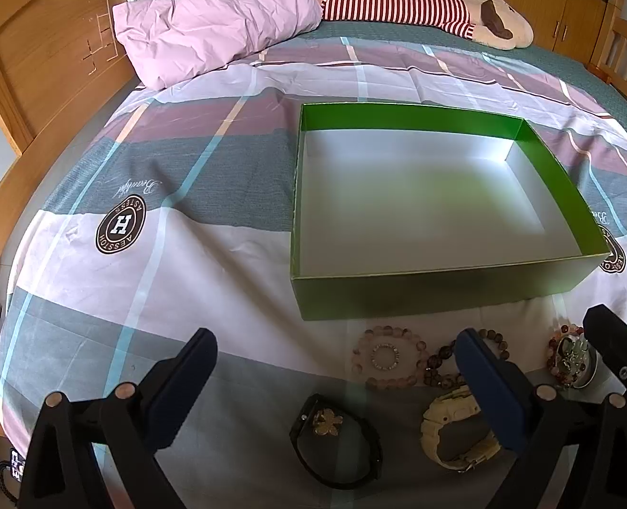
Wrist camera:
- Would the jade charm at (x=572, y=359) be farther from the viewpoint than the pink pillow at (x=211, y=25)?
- no
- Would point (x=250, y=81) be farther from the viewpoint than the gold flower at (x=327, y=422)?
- yes
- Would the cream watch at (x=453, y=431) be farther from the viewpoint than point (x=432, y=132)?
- no
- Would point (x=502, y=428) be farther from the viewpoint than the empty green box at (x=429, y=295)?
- no
